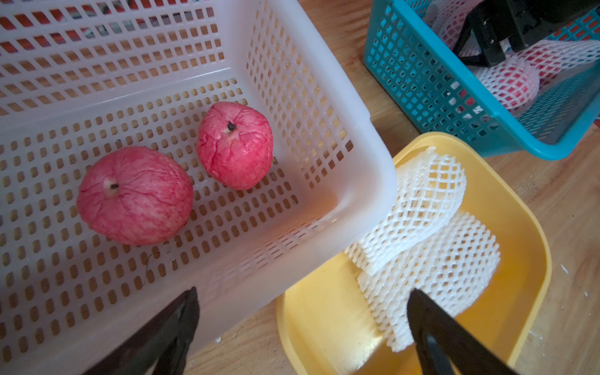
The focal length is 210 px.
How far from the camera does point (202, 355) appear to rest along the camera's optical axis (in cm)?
17.5

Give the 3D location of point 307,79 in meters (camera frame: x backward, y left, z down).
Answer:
(-0.177, -0.004, -0.080)

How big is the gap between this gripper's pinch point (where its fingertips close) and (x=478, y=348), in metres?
0.062

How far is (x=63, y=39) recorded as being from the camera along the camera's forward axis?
0.584 ft

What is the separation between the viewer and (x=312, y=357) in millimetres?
174

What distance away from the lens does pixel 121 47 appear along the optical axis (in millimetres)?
198

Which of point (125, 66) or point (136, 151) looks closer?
point (136, 151)

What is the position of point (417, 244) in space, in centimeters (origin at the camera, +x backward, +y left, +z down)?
(-19.5, -10.6, 5.5)

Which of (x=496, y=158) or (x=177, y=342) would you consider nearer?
(x=177, y=342)

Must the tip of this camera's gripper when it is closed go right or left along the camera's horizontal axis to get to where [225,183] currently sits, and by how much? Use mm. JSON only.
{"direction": "left", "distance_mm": 67}

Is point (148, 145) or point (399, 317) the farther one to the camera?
point (148, 145)

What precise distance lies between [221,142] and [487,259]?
0.857 ft

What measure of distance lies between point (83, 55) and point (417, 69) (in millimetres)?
330

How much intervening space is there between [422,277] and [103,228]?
246 millimetres

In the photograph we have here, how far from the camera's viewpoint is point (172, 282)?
18.4 centimetres

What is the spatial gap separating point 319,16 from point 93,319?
0.434 metres

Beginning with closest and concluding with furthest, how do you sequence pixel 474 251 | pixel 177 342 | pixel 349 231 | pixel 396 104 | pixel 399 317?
pixel 177 342, pixel 349 231, pixel 399 317, pixel 474 251, pixel 396 104

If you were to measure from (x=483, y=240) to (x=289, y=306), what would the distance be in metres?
0.196

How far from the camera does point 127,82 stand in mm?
218

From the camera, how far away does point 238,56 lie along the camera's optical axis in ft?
0.827

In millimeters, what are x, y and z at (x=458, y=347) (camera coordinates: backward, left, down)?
(-66, -49, 49)

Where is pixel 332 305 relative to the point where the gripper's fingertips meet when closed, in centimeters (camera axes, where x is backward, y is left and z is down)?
(-10.6, -2.8, 6.1)

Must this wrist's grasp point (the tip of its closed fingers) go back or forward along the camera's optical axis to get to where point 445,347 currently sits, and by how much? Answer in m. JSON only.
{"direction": "back", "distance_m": 0.024}

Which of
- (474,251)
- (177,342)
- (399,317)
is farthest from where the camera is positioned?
(474,251)

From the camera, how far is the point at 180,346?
0.273ft

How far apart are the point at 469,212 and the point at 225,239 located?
27.0 cm

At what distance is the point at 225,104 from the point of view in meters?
0.174
